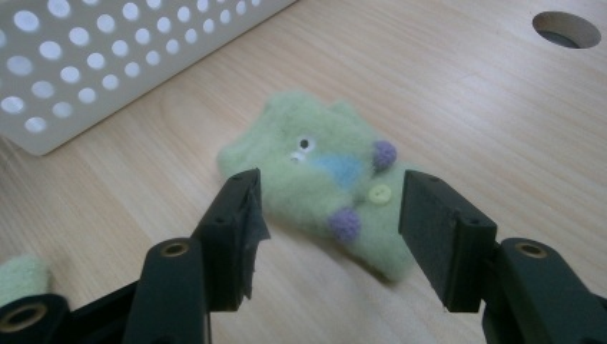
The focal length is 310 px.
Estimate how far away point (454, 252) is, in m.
0.07
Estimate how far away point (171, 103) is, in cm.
20.8
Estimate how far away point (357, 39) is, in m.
0.24
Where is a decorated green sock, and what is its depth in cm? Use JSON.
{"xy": [329, 179], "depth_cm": 15.0}
